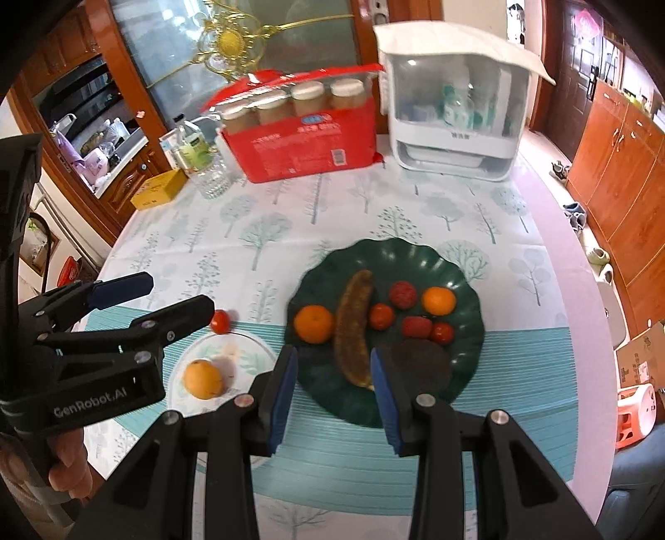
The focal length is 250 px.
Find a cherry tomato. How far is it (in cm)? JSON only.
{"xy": [220, 322], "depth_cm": 32.3}
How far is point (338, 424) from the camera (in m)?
0.258
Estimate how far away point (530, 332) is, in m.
0.263
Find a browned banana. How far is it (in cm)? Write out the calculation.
Location: (353, 327)
Edge pixels: (334, 329), (366, 329)
Apparent size = 366 - 334 = 32 px
Actual size ≈ 3.5 cm
Distance = focal length × actual size / apparent size = 250 × 3.5 / 32 = 27.3 cm
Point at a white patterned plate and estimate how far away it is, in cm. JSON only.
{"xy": [258, 349], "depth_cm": 32.0}
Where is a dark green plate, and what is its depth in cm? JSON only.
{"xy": [415, 258], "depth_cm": 32.7}
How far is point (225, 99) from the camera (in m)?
0.333
